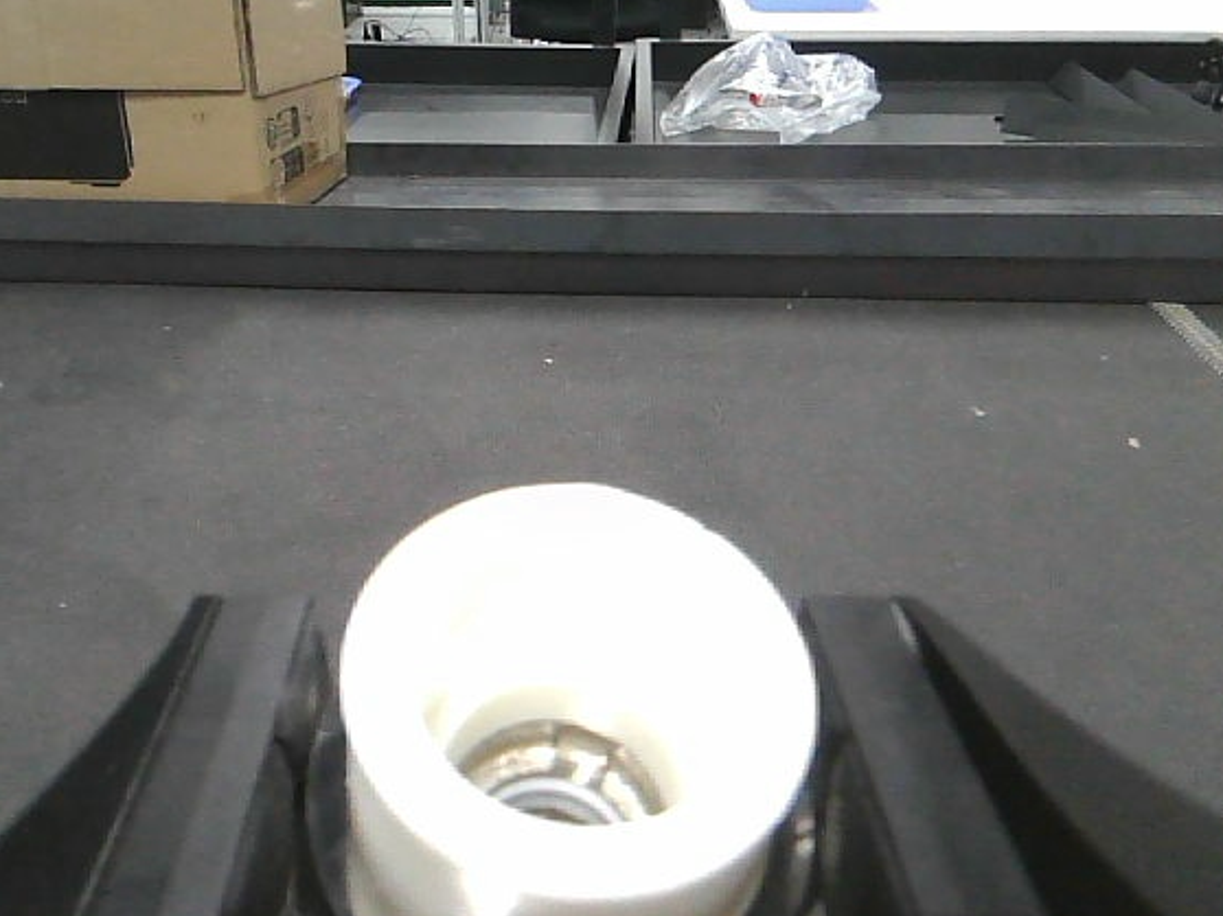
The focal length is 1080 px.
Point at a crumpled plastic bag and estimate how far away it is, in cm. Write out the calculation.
Location: (772, 90)
Edge pixels: (684, 84), (879, 94)
Size in the image = √((879 - 684)² + (94 - 84)²) = 195 px
Physical size ≈ 26.5 cm
Distance from the camera = focal length × physical size / size in the image = 1080 × 26.5 / 195 = 146.8 cm
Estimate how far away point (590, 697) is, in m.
0.12
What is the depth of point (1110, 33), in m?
1.77
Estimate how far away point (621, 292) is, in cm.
89.6
